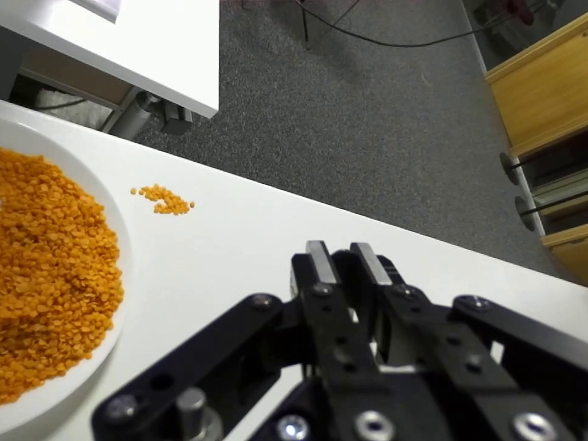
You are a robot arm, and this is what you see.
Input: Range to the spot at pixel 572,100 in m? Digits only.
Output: 3.27
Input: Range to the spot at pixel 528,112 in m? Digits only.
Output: 3.47
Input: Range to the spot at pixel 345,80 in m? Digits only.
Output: 2.13
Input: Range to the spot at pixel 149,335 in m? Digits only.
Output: 0.30
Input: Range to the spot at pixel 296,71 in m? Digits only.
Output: 1.87
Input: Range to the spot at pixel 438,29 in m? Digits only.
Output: 3.37
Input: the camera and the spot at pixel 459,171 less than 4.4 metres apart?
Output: yes
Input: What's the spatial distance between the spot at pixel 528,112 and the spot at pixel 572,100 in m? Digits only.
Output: 0.28
